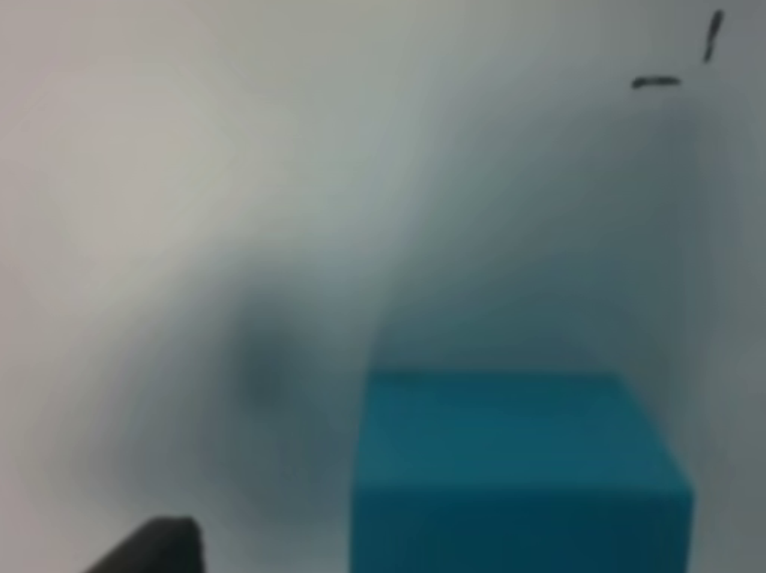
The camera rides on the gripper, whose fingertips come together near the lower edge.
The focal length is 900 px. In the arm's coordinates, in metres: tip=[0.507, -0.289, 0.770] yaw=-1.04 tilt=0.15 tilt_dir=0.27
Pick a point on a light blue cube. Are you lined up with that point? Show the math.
Light blue cube: at (515, 515)
Going straight down, the gripper lands at: (487, 556)
Error right in the picture ≈ 0.003 m
Error up in the picture ≈ 0.011 m
Picture right, in the arm's axes = (cos(yaw), sin(yaw)) = (cos(-1.04), sin(-1.04)) = (0.506, -0.862)
Picture up, in the arm's axes = (-sin(yaw), cos(yaw)) = (0.862, 0.506)
Move = error right · picture right + error up · picture up = 0.003 · (0.506, -0.862) + 0.011 · (0.862, 0.506) = (0.011, 0.003) m
New position = tip + move = (0.507, -0.289) + (0.011, 0.003) = (0.518, -0.286) m
Length of the move = √(0.011² + 0.003²) = 0.011 m
Lined up (within 0.02 m)? 0.011 < 0.02, so yes
